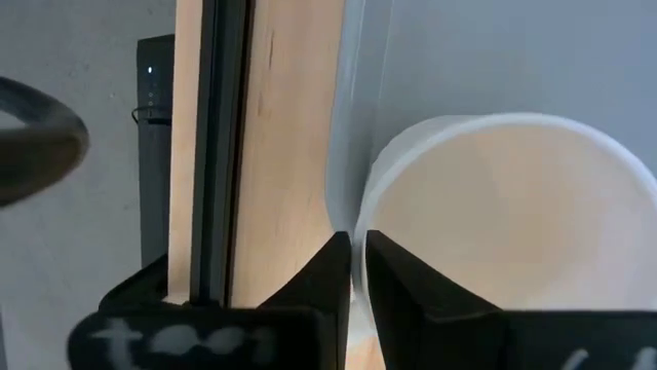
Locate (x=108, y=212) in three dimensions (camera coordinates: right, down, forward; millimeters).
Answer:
(-737, 79, 1092)

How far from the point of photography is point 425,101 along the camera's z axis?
0.567 feet

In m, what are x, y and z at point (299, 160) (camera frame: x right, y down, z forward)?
(-0.018, -0.016, 0.192)

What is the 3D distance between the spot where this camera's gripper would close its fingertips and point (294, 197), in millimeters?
95

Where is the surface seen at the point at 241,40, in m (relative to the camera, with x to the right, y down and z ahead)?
(-0.047, -0.078, 0.175)

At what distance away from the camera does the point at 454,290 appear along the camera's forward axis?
0.07 metres

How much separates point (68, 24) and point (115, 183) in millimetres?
475

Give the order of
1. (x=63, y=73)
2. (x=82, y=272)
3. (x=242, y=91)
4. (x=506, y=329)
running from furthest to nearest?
(x=82, y=272), (x=63, y=73), (x=242, y=91), (x=506, y=329)

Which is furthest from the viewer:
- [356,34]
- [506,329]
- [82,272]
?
[82,272]

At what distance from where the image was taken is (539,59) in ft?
0.53

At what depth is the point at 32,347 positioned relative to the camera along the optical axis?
4.214ft

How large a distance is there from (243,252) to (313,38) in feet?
0.44

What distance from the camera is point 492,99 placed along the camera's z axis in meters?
0.17

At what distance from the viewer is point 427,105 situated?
0.17 m

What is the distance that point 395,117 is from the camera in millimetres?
177

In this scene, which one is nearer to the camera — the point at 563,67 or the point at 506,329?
the point at 506,329

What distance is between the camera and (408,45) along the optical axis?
168 mm

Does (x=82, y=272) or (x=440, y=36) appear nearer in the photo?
(x=440, y=36)

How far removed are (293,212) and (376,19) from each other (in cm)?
11.3

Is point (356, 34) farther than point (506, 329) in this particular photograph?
Yes

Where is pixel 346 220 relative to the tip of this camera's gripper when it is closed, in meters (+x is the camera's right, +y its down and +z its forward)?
(-0.002, -0.002, 0.069)

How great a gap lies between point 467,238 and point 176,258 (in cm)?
17.3

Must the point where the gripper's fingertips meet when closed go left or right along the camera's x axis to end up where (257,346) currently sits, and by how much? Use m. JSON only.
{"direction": "left", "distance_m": 0.018}

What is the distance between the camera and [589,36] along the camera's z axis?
15.5 centimetres

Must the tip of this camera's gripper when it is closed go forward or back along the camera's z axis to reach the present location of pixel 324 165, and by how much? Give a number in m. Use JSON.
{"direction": "forward", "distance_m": 0.080}

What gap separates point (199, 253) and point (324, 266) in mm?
149

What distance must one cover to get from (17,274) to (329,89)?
1.61m
